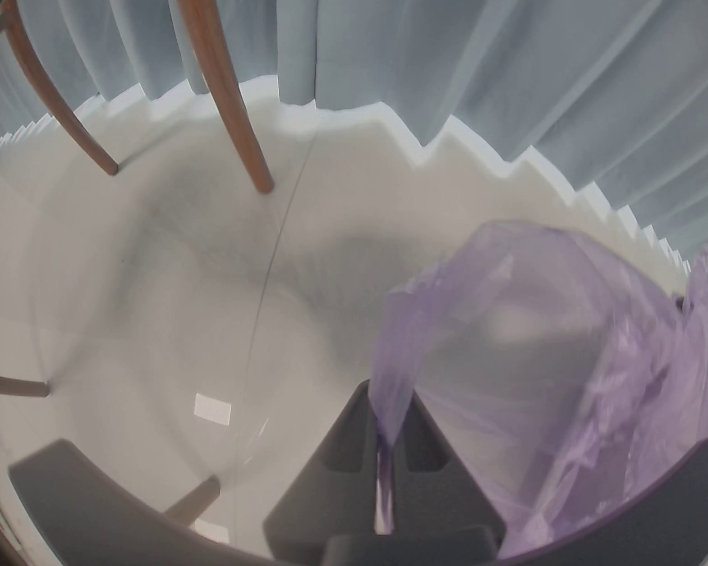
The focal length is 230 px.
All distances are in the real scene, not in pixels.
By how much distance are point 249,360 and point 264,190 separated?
23.5 cm

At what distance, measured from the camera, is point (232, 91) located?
0.164 m

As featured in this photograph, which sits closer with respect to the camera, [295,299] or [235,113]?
[235,113]

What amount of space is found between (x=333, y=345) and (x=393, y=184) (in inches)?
10.30

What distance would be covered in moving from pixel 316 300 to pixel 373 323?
78mm

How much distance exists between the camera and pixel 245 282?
295 millimetres

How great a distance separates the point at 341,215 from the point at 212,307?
0.713 ft

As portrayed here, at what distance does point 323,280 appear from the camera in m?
0.307

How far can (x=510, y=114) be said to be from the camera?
0.292m

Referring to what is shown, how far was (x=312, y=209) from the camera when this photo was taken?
0.330 meters

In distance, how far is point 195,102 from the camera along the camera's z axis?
354mm

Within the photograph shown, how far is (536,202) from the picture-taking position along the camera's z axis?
386 mm

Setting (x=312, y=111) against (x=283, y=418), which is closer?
(x=283, y=418)

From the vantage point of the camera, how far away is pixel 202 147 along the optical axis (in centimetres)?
33.6

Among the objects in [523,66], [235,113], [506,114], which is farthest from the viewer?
[506,114]

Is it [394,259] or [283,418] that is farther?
[394,259]

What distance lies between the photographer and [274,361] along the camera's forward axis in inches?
10.88

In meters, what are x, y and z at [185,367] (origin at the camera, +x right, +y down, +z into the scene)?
(-0.217, 0.111, 0.261)

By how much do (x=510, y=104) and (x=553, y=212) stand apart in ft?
0.835

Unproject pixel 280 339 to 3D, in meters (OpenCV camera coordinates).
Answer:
(-0.091, 0.070, 0.283)

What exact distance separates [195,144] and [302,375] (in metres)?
0.427

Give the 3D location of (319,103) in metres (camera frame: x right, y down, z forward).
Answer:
(-0.066, -0.306, 0.333)

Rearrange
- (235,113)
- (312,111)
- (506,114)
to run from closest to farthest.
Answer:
1. (235,113)
2. (506,114)
3. (312,111)
